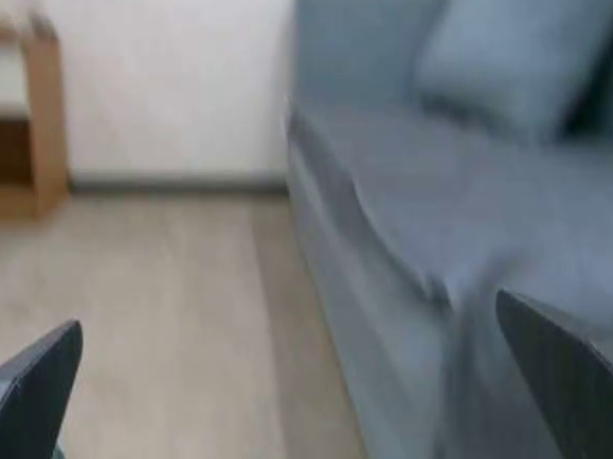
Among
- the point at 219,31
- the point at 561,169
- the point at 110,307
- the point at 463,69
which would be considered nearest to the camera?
the point at 561,169

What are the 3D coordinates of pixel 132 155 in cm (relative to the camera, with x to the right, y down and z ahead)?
(-64.3, -20.3, 187.9)

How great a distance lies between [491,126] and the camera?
1281 mm

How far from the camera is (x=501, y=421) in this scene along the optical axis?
44.3cm

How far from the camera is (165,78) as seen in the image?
1.85 metres

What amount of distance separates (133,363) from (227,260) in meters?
0.49

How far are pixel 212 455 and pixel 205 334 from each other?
33.0cm

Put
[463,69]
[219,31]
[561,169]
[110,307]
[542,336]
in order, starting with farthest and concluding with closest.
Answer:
1. [219,31]
2. [463,69]
3. [110,307]
4. [561,169]
5. [542,336]

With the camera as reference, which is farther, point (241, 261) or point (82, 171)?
point (82, 171)

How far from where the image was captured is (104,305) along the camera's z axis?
1.15m

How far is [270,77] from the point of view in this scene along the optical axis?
6.258 feet

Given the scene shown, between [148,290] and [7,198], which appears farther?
[7,198]

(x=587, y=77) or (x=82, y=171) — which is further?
(x=82, y=171)

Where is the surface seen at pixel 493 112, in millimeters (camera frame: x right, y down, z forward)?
(427, -201, 1268)

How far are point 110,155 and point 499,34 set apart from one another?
130.8 cm

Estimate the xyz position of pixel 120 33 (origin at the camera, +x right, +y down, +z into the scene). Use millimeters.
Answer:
(-656, -517, 1791)

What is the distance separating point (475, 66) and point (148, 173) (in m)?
1.15

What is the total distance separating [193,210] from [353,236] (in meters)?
1.11

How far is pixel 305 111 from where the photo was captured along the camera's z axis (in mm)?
1379

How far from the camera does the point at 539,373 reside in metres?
0.12

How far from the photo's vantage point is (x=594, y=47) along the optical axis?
1.18 m

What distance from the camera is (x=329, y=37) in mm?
1750

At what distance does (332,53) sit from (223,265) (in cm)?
69.4
